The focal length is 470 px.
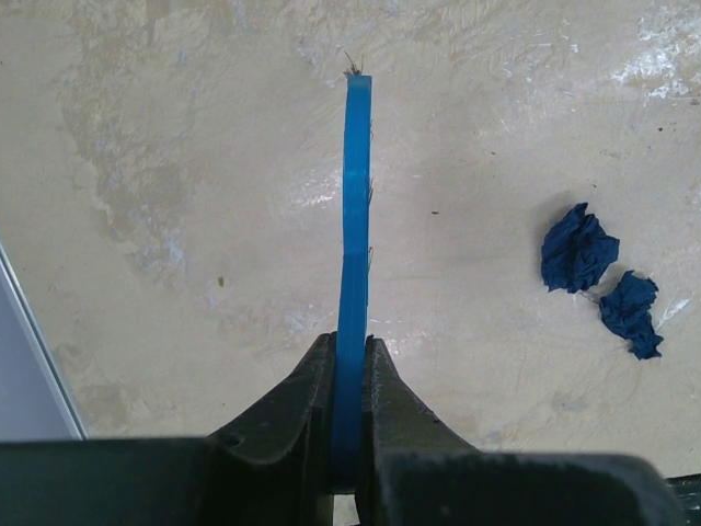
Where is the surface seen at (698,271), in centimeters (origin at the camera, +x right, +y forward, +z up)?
(21.7, 27.9, -0.5)

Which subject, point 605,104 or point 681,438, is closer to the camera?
point 605,104

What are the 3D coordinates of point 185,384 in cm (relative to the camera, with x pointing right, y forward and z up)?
(-13.5, 39.3, -10.0)

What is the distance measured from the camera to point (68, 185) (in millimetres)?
381

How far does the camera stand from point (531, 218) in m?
0.298

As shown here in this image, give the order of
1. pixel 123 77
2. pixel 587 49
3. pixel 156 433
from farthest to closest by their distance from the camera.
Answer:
pixel 156 433
pixel 123 77
pixel 587 49

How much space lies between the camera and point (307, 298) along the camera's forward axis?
0.350 metres

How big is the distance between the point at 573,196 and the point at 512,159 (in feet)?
0.148

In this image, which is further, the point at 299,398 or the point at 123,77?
the point at 123,77

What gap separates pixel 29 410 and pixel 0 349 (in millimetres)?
62

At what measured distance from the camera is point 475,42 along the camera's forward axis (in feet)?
0.935

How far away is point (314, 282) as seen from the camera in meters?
0.345

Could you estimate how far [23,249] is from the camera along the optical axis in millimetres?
406

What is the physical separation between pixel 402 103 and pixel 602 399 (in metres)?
0.241

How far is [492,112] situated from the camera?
291mm

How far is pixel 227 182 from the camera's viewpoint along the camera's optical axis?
346 mm

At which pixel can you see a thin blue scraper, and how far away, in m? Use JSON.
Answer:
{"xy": [356, 207], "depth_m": 0.147}

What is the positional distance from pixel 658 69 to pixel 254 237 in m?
0.281
